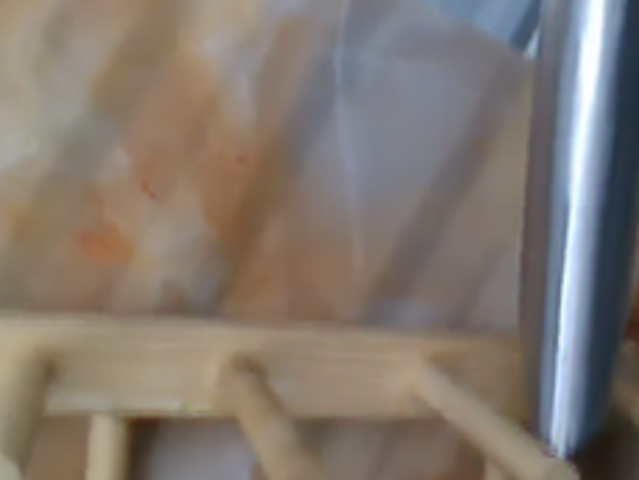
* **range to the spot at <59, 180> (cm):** 29.7
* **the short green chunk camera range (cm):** No short green chunk in this image.
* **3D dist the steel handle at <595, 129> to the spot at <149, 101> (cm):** 11.0
